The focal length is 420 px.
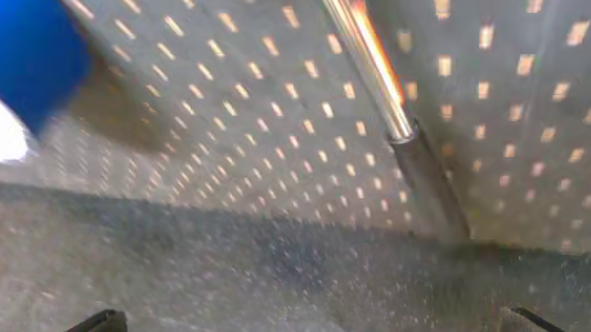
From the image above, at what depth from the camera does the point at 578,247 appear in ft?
0.761

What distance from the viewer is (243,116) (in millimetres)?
219

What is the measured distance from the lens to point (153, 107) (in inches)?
9.38

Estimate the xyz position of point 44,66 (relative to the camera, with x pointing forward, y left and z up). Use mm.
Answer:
(179, 103, 41)

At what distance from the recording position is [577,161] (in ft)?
0.558

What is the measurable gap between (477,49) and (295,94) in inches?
3.12

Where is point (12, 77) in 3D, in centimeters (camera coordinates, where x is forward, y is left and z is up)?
(16.5, 10.7, 3.3)

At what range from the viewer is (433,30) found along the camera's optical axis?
0.137 m

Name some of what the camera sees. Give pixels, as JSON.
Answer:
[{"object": "hammer", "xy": [381, 93]}]

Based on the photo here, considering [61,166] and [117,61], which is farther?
[61,166]

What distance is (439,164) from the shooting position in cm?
20.0

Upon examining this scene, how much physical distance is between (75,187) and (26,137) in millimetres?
249

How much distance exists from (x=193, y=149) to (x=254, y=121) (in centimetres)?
6.7

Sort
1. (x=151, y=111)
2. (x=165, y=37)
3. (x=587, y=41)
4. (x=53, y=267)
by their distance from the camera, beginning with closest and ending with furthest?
(x=587, y=41) → (x=165, y=37) → (x=151, y=111) → (x=53, y=267)

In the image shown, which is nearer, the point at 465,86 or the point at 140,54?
the point at 465,86

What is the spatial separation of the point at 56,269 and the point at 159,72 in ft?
0.907

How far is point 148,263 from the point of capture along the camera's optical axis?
352mm

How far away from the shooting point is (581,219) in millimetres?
207
